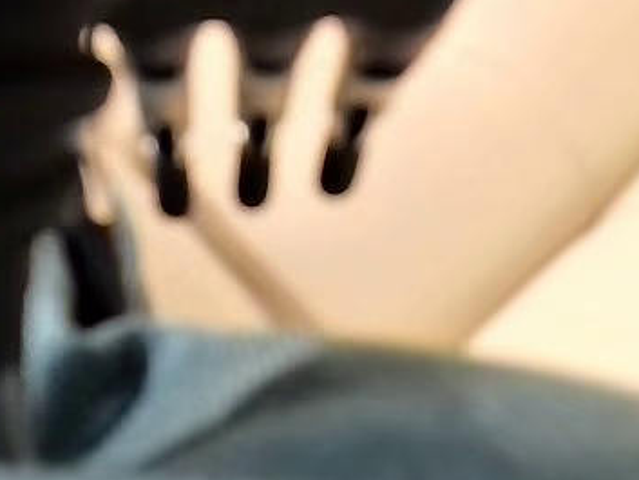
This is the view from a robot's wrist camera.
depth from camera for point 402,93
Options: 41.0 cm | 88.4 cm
41.0 cm
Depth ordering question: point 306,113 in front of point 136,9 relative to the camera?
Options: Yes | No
No
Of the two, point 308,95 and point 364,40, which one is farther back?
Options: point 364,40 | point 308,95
point 308,95
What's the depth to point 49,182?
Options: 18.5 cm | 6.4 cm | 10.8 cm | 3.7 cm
6.4 cm
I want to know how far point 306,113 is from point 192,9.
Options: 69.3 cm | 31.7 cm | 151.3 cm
31.7 cm
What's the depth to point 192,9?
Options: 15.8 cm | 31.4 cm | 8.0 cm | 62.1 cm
8.0 cm
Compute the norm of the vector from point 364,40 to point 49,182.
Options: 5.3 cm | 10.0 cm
5.3 cm
